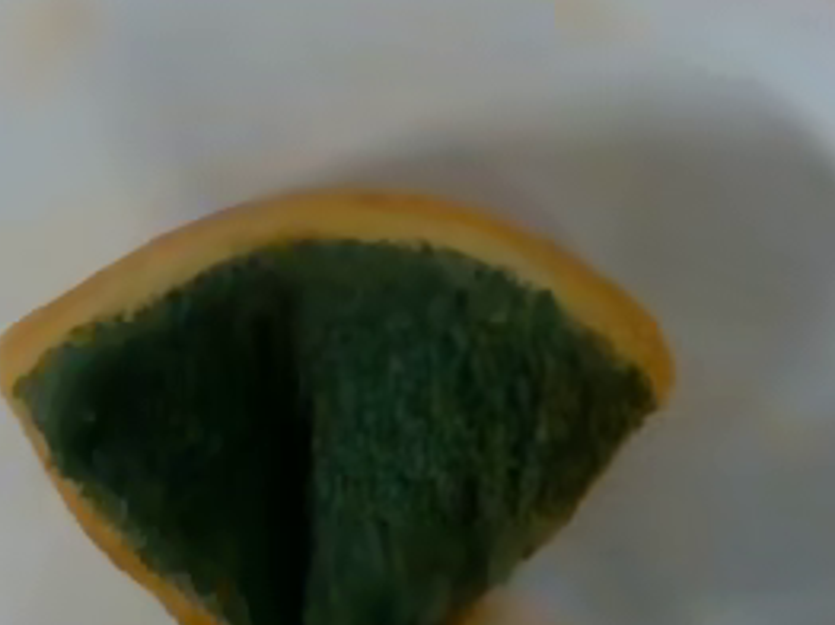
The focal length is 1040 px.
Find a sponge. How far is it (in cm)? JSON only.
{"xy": [333, 397], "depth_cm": 8.6}
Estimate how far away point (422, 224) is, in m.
0.097
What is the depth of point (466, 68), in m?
0.099
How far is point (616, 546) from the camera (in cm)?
9.7
